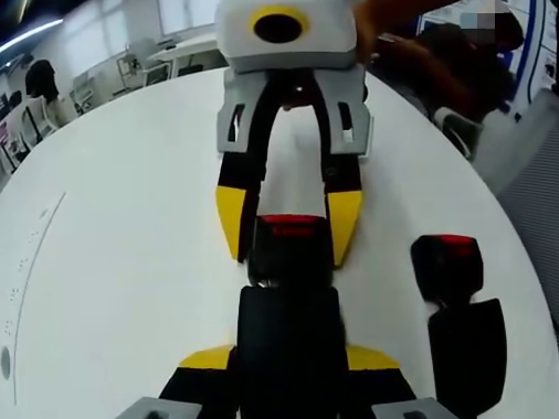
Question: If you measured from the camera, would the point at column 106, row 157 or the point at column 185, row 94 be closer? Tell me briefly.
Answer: The nearer one is the point at column 106, row 157.

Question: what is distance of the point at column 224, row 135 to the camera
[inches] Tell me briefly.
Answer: The depth is 6in.

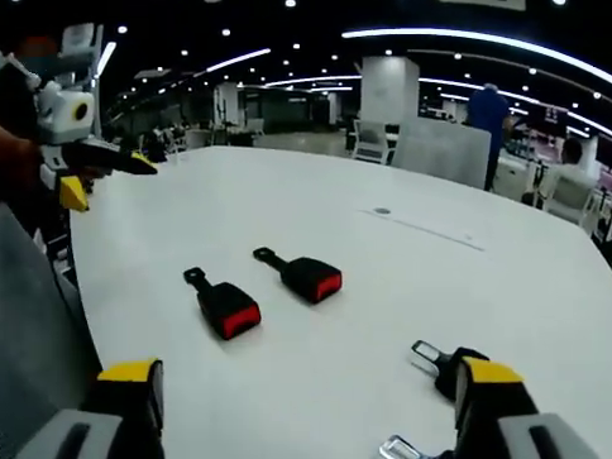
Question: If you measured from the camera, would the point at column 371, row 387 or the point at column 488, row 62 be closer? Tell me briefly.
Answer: The nearer one is the point at column 371, row 387.

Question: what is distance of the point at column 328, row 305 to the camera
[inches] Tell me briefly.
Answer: The depth is 12in.

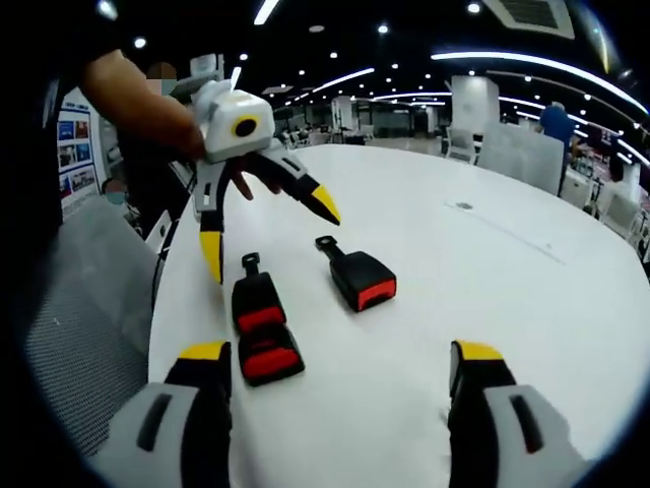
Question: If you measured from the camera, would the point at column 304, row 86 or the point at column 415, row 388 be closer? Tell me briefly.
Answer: The nearer one is the point at column 415, row 388.

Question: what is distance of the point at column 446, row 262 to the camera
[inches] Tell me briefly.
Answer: The depth is 10in.

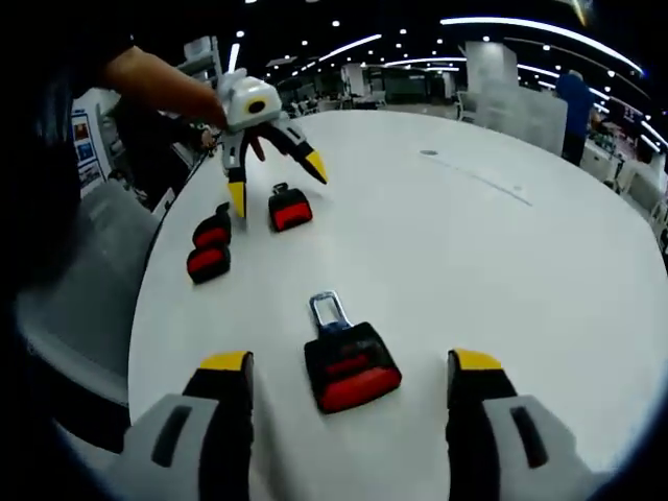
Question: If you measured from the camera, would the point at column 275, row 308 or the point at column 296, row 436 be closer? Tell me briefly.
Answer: The nearer one is the point at column 296, row 436.

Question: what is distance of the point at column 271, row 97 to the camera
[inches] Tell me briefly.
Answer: The depth is 8in.

